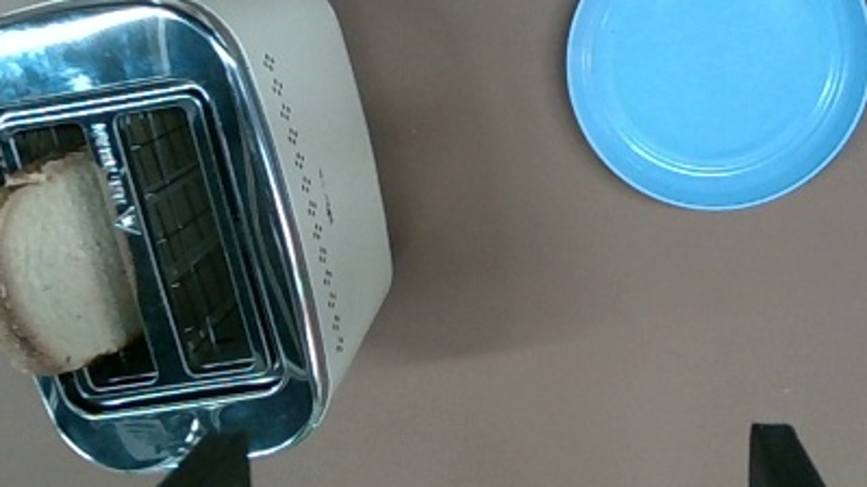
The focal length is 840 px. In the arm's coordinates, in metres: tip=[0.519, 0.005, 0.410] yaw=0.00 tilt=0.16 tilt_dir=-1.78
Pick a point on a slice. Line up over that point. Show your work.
Slice: at (46, 257)
Going straight down, the gripper lands at: (563, 63)
Gap right in the image: about -0.236 m
Gap up in the image: about -0.050 m
Image right, in the arm's axes = (cos(yaw), sin(yaw)) = (cos(0.00), sin(0.00)) = (1.000, 0.000)
Image up, in the arm's axes = (-sin(yaw), cos(yaw)) = (0.000, 1.000)
Move = gap right * image right + gap up * image up = -0.236 * (1.000, 0.000) + (-0.050) * (0.000, 1.000) = (-0.236, -0.050) m
Goal = tip + move = (0.519, 0.005) + (-0.236, -0.050) = (0.283, -0.045) m
Length of the move = sqrt((-0.236)^2 + (-0.050)^2) = 0.241 m
Already lined up (within 0.02 m)? 0.241 >= 0.02, so no
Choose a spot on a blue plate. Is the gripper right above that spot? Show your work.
Blue plate: at (722, 40)
Going straight down, the gripper lands at: (563, 63)
Gap right in the image: about 0.106 m
Gap up in the image: about 0.015 m
Image right, in the arm's axes = (cos(yaw), sin(yaw)) = (cos(0.00), sin(0.00)) = (1.000, 0.000)
Image up, in the arm's axes = (-sin(yaw), cos(yaw)) = (0.000, 1.000)
Move = gap right * image right + gap up * image up = 0.106 * (1.000, 0.000) + 0.015 * (0.000, 1.000) = (0.106, 0.015) m
Goal = tip + move = (0.519, 0.005) + (0.106, 0.015) = (0.625, 0.020) m
Length of the move = sqrt(0.106^2 + 0.015^2) = 0.107 m
Lined up (within 0.02 m)? 0.107 >= 0.02, so no
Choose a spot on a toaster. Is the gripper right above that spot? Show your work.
Toaster: at (207, 88)
Going straight down, the gripper lands at: (563, 63)
Gap right in the image: about -0.161 m
Gap up in the image: about 0.024 m, after correcting for the viewing angle (in raw pixels, the point is below the landing spot)
Image right, in the arm's axes = (cos(yaw), sin(yaw)) = (cos(0.00), sin(0.00)) = (1.000, 0.000)
Image up, in the arm's axes = (-sin(yaw), cos(yaw)) = (0.000, 1.000)
Move = gap right * image right + gap up * image up = -0.161 * (1.000, 0.000) + 0.024 * (0.000, 1.000) = (-0.161, 0.024) m
Goal = tip + move = (0.519, 0.005) + (-0.161, 0.024) = (0.358, 0.029) m
Length of the move = sqrt((-0.161)^2 + 0.024^2) = 0.163 m
Lined up (within 0.02 m)? 0.163 >= 0.02, so no
